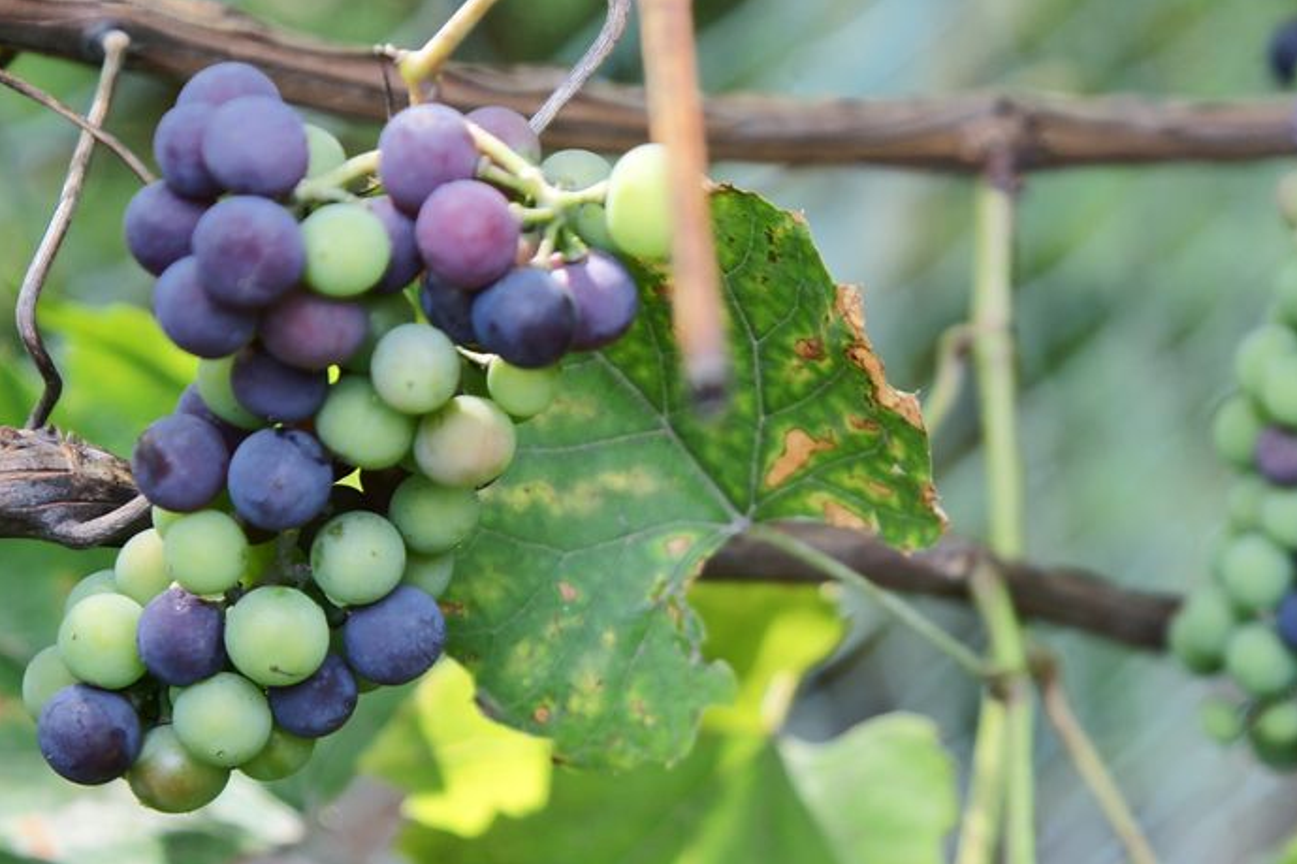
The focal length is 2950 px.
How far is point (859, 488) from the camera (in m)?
0.455
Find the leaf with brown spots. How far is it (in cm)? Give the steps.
Position in the image: (680, 499)
Opposite edges: (501, 716), (848, 290)
Size in the image = √((848 - 501)² + (716 - 290)²) = 549 px
Physical size ≈ 8.3 cm
Distance = focal length · physical size / size in the image = 2950 · 8.3 / 549 = 44.6 cm
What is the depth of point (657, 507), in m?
0.454
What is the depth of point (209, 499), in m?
0.385
